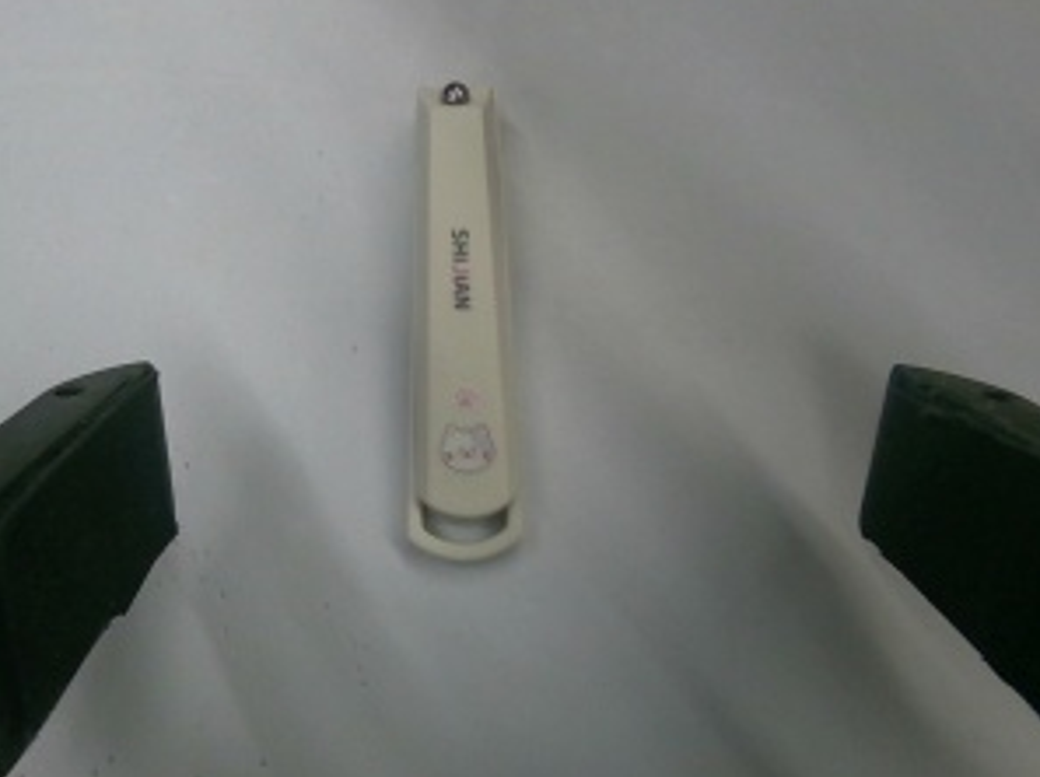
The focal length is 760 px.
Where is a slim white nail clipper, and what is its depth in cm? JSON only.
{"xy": [463, 502], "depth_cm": 10.1}
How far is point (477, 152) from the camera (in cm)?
11.2
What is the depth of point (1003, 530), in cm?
7.3
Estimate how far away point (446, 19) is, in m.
0.14
